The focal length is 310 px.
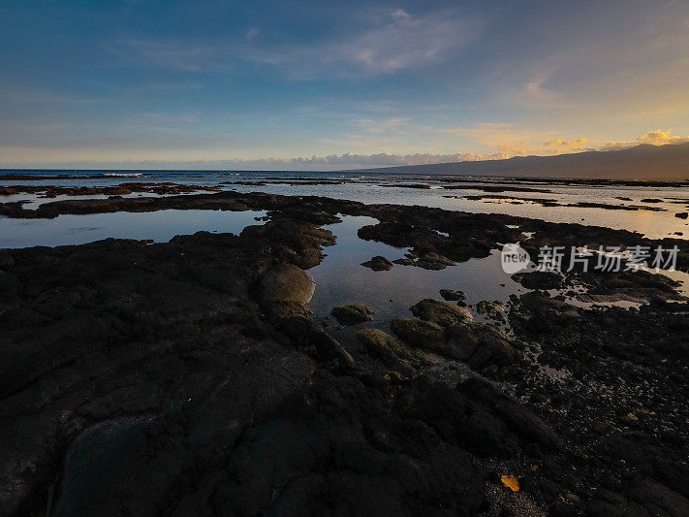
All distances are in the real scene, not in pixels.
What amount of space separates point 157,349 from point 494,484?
1119 cm

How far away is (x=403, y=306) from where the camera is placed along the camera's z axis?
19.0 metres

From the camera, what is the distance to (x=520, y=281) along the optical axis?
2396 centimetres

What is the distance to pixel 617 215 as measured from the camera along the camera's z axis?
56.9 metres

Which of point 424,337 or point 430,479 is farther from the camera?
point 424,337

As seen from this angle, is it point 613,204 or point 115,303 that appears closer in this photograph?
point 115,303

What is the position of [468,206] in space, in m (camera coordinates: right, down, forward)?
(26.04, -11.08, 67.90)

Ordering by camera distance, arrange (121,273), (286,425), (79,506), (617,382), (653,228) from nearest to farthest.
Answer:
(79,506), (286,425), (617,382), (121,273), (653,228)

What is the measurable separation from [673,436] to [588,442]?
2487mm

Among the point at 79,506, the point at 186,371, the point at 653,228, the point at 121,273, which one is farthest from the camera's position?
the point at 653,228

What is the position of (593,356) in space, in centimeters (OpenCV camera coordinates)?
(1059, 419, 1399)

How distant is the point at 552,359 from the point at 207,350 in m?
14.1

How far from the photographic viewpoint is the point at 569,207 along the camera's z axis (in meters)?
67.8

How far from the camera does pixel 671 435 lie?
9.68 m

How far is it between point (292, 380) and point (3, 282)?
1535 centimetres

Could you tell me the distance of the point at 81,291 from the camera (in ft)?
46.1

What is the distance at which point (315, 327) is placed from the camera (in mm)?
13402

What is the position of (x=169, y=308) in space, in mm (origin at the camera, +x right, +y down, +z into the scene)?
(-7932, 2271, 13673)

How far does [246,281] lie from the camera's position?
18.9 m

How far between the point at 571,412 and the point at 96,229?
45243 mm

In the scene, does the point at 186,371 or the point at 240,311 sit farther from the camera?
the point at 240,311

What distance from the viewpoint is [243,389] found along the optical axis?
9222mm

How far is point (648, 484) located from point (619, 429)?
2307mm
